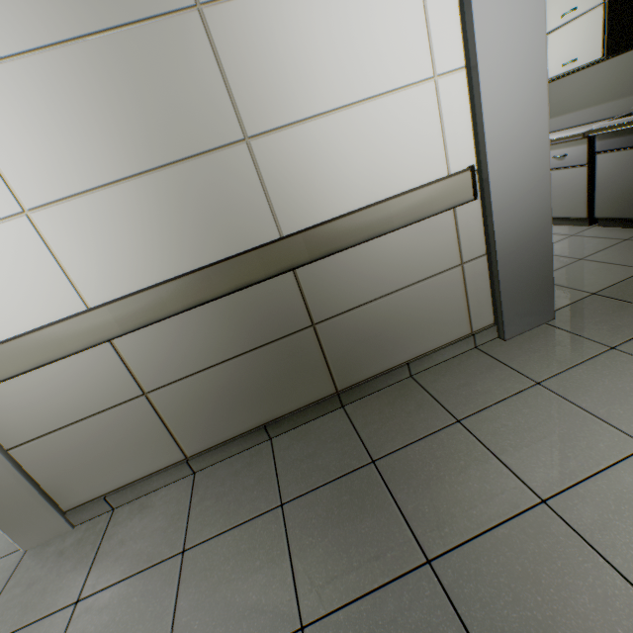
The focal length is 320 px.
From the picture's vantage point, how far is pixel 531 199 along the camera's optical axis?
1843mm

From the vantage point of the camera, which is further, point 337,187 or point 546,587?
point 337,187

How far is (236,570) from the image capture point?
4.42 feet

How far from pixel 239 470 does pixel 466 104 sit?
2375 millimetres

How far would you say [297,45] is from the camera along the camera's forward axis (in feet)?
4.62

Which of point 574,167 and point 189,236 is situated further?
point 574,167

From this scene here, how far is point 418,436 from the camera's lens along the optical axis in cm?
167

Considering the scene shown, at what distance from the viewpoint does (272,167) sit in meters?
1.54

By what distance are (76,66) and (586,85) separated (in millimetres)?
4639

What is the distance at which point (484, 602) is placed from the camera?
1.01 meters

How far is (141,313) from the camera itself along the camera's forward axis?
5.09ft

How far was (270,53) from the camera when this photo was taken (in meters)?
1.39

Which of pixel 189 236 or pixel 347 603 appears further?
pixel 189 236

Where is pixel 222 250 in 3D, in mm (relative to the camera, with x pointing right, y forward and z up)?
(-478, 1602, 333)

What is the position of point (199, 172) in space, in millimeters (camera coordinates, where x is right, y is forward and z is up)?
(-544, 1470, 668)

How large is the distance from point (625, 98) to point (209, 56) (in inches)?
160

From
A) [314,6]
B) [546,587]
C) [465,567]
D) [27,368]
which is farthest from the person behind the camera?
[27,368]

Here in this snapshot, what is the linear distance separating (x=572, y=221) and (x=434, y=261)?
9.18 feet

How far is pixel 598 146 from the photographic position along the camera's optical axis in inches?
118

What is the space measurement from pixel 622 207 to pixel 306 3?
339cm

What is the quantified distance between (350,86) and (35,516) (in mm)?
2830

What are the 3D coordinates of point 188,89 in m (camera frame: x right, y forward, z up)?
(-0.55, 1.36, 0.98)

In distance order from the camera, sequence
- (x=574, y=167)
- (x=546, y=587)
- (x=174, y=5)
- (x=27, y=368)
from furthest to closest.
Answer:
(x=574, y=167)
(x=27, y=368)
(x=174, y=5)
(x=546, y=587)
